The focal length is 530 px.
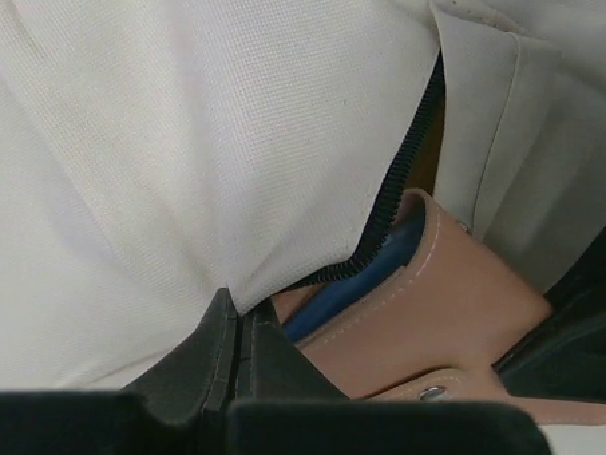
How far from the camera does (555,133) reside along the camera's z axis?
17.5 cm

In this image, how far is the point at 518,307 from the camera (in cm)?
15.2

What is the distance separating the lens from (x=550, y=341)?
0.486 ft

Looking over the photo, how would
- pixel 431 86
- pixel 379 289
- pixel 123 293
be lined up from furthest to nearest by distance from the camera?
pixel 123 293
pixel 431 86
pixel 379 289

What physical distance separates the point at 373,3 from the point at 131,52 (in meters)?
0.080

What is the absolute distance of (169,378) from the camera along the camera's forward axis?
0.083 m

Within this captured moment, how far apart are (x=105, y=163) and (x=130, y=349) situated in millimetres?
77

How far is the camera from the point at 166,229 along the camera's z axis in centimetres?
18.3

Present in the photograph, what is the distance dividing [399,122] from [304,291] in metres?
0.058

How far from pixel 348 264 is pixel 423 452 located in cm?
11.1

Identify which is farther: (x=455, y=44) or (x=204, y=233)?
(x=204, y=233)

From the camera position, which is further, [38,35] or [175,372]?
[38,35]

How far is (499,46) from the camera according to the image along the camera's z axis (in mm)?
155

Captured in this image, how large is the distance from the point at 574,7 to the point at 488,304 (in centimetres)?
9.3

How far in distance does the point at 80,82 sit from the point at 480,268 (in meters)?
0.143

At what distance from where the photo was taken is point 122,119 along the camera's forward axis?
0.179 meters

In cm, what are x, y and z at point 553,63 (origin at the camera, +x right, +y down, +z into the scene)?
(7.5, -4.9, 16.3)

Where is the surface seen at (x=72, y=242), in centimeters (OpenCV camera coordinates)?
(-9.2, 0.6, 20.3)

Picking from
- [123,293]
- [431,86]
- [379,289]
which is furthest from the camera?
[123,293]

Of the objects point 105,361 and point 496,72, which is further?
point 105,361

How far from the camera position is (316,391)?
0.262 ft

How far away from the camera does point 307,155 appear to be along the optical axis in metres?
0.155

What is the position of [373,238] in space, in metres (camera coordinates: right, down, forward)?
(0.019, 0.003, 0.144)
